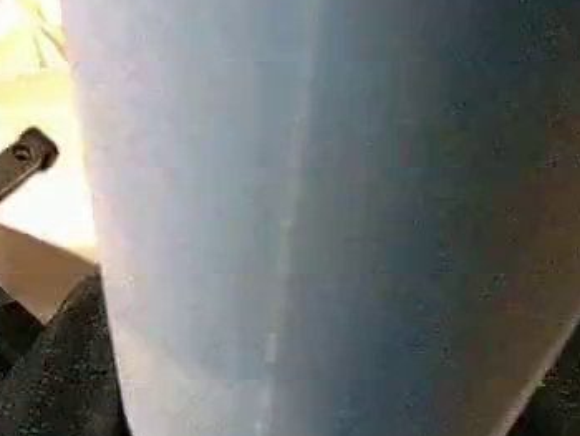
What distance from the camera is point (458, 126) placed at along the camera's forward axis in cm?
4.3

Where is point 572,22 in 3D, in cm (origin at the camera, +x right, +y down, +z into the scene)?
(1.6, -1.1, 4.0)

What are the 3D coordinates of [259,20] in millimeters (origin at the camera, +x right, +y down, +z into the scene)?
(-2, -12, 41)

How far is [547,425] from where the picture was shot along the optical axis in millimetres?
79

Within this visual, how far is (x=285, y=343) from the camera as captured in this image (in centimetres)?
5.5

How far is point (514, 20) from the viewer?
4.0cm

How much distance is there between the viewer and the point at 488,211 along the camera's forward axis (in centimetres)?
4.7

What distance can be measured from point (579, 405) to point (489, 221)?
0.149 ft

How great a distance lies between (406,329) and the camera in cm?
5.3

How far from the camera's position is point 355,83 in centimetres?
4.2

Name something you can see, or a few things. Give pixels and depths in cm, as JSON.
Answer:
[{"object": "leg", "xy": [360, 155], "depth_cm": 4.4}]

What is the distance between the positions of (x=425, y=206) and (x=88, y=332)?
0.057 meters

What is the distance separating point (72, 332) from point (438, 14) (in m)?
0.066

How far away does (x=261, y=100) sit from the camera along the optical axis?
0.143ft
